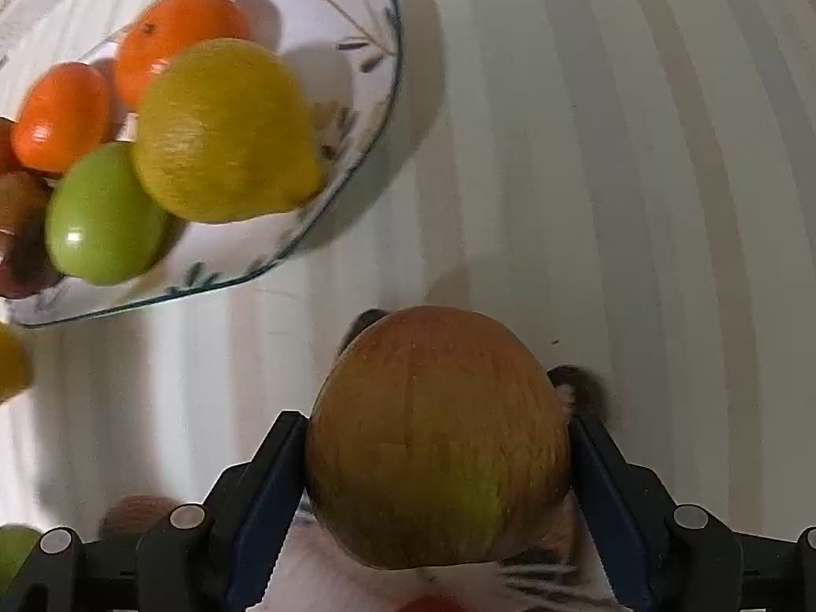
Would a hand coming straight in from the right edge of the frame pass the brownish fruit seen at [438, 454]'s horizontal position before reaching the green fruit seen at [107, 227]'s?
A: yes
B: no
A
Would the camera flash's light be weaker by the time it reached the green fruit seen at [107, 227] than at the brownish fruit seen at [438, 454]?
A: no
B: yes
B
From the camera's viewpoint, should the brownish fruit seen at [438, 454] be moved right or left to close the sideways gap to the lemon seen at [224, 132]?
A: right
B: left
B
Suppose a robot must pull the lemon, not push it, so it ends up further off-centre in the image. Which side of the lemon should the gripper hold, left or right?
A: right
B: left
B
